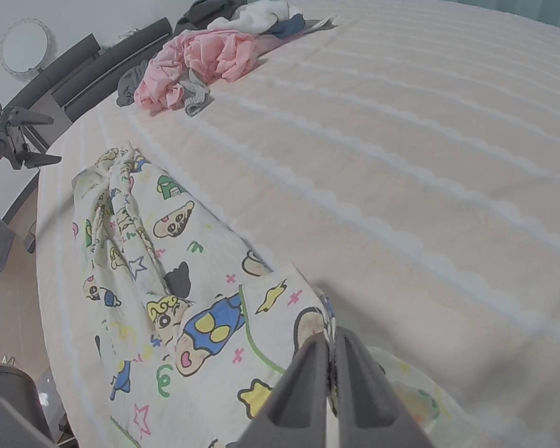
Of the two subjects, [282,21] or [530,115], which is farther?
[282,21]

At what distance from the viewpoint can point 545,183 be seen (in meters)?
0.145

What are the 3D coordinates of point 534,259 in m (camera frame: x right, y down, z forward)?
(0.193, 0.032, 0.124)

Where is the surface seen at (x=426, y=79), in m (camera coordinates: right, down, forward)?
(0.213, -0.218, 0.285)

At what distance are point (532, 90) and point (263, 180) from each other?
0.421 metres

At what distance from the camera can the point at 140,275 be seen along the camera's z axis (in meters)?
0.208

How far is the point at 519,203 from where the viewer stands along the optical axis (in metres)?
0.150

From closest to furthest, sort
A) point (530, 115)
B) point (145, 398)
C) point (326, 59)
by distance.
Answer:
point (145, 398), point (530, 115), point (326, 59)

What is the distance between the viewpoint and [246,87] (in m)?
0.416

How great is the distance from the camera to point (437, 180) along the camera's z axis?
7.57 inches

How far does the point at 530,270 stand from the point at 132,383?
30.9cm

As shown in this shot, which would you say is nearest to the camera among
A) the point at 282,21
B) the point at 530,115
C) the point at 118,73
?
the point at 530,115

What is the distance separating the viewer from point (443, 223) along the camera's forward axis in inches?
6.68

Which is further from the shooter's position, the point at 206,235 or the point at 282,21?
the point at 282,21

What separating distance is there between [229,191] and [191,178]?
7.1cm

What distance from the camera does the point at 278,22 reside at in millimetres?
488

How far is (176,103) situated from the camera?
0.460m

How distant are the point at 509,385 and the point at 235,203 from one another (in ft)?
0.904

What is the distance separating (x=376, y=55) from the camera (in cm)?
36.8

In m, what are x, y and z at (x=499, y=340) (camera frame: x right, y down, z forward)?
(0.140, 0.081, 0.112)

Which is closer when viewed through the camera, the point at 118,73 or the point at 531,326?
the point at 531,326

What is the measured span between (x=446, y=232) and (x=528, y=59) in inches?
18.93

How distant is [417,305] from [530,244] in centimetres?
11.1
